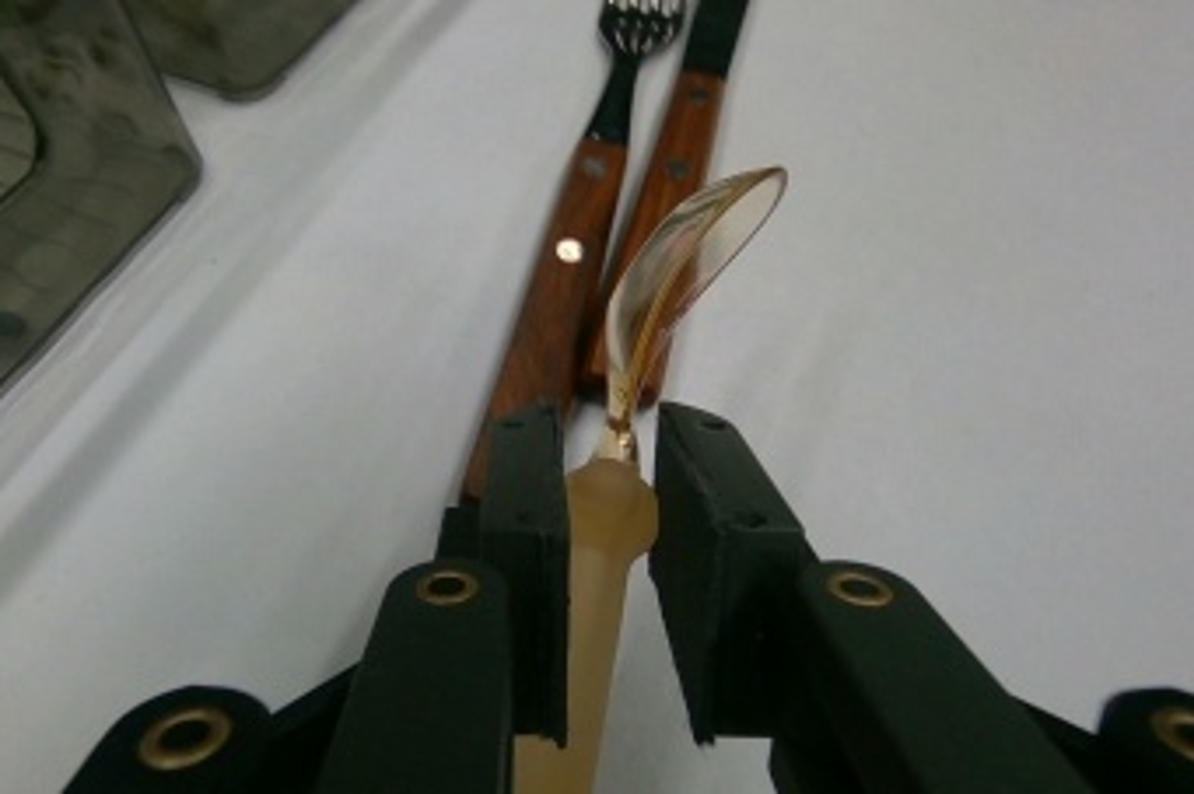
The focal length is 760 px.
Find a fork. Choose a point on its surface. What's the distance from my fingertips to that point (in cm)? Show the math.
Where the fingertips would meet: pixel (604, 470), depth ≈ 11.4 cm
Fork: pixel (568, 278), depth ≈ 16.5 cm
Forward = object depth − fingertip depth = 16.5 − 11.4 = 5.1 cm
Right of the fingertips ≈ -0.3 cm
Down from the fingertips ≈ -3.8 cm
Distance = √(forward² + right² + down²) = √(5.1² + (-0.3)² + (-3.8)²) = 6.4 cm
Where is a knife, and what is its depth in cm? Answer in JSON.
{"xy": [677, 176], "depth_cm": 18.0}
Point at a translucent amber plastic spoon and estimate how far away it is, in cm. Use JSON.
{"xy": [702, 236], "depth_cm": 11.5}
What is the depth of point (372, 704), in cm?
5.7
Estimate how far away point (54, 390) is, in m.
0.162
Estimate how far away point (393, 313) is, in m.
0.171
